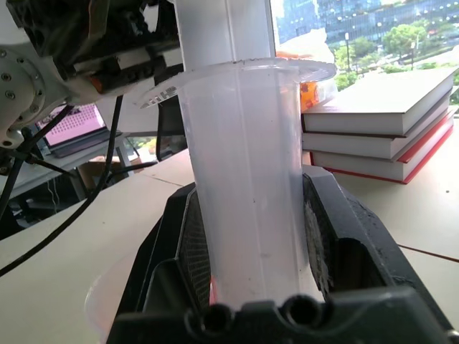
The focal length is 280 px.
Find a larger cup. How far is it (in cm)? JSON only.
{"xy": [239, 107], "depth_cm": 7.5}
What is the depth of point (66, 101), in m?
0.22
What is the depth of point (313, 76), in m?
0.08
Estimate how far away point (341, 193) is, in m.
0.08
